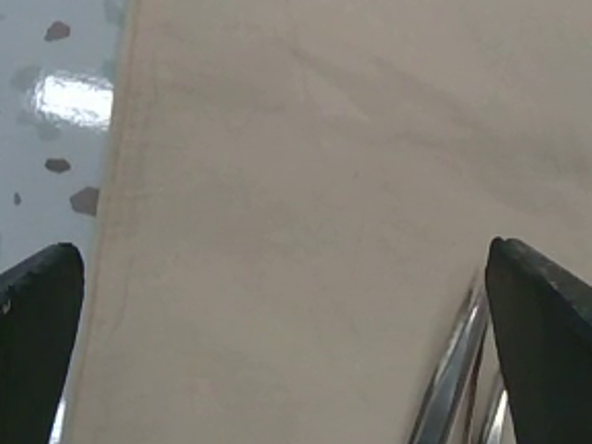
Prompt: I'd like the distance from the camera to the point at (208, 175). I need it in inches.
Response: around 13 inches

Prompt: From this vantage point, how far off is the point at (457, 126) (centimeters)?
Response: around 34 centimeters

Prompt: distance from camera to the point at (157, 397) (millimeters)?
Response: around 330 millimeters

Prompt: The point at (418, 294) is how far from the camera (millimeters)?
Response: around 336 millimeters

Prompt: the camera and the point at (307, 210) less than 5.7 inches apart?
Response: no

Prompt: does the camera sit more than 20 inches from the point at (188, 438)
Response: no

